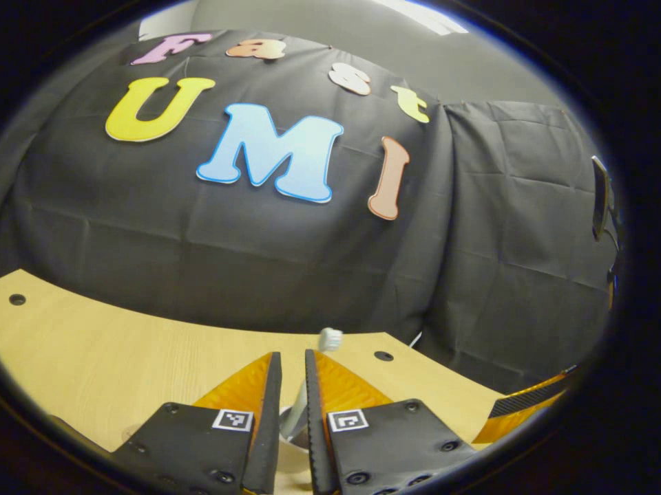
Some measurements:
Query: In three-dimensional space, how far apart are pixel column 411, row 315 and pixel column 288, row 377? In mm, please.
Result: 710 mm.
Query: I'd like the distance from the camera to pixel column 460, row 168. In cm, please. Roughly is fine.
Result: 88 cm.
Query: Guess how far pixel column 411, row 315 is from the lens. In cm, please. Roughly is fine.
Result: 90 cm.
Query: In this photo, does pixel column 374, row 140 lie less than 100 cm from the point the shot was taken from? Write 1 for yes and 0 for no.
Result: 1
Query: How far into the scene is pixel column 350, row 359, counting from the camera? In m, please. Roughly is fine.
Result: 0.49 m.
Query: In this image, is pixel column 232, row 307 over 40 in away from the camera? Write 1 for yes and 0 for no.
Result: 0
